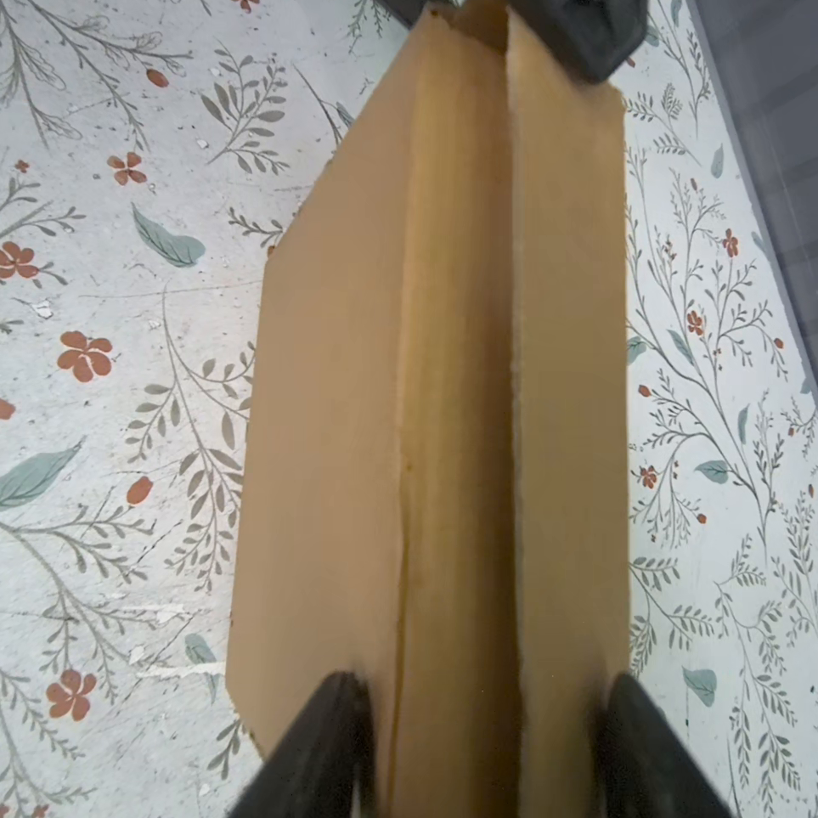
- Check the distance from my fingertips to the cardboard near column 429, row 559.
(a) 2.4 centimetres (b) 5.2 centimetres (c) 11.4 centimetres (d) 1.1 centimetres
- a
